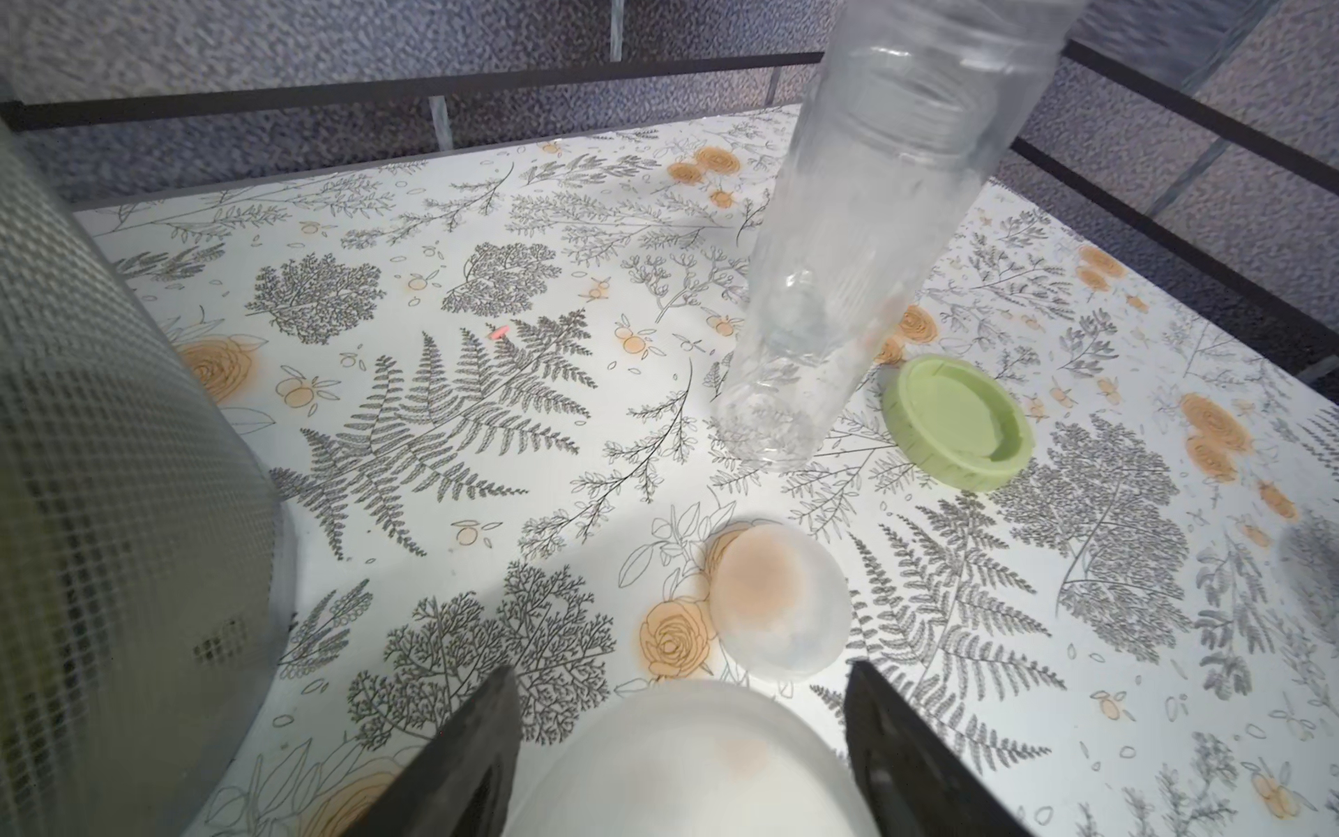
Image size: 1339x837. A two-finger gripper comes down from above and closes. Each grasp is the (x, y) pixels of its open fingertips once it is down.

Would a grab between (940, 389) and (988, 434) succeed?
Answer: No

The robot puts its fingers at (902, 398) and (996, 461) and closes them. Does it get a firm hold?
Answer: No

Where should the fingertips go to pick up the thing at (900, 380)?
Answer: [[888, 369], [1018, 486]]

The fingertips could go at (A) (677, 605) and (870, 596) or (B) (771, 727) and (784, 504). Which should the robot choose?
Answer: A

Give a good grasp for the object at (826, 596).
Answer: [[695, 524], [870, 685]]

